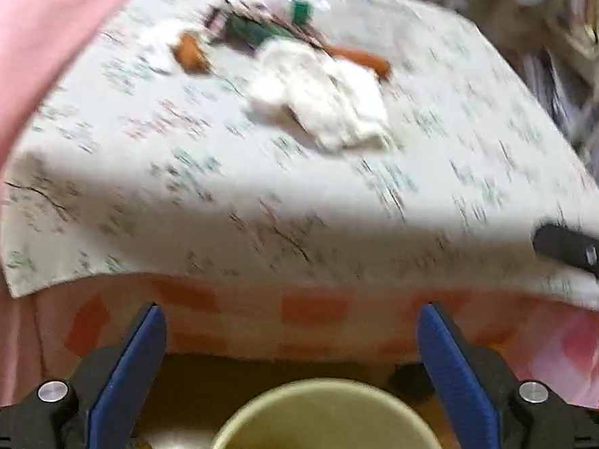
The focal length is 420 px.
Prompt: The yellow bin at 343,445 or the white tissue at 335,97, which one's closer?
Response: white tissue

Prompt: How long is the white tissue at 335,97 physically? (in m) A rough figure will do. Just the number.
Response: 0.10

